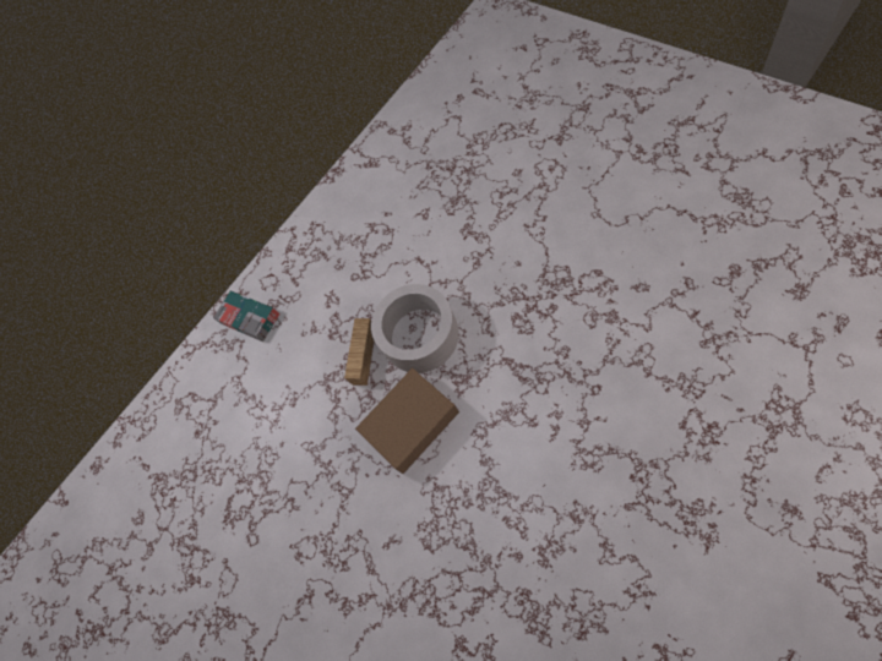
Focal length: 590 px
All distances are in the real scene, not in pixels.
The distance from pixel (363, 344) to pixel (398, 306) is 67 millimeters.
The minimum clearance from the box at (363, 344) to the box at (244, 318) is 125 millimeters.
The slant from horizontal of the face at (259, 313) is 1 deg.
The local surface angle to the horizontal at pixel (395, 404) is 0 deg.
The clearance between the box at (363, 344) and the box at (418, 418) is 42 millimeters.
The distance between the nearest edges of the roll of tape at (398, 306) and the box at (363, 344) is 10 millimeters.
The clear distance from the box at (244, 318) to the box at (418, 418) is 204 millimeters.
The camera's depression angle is 64 deg.
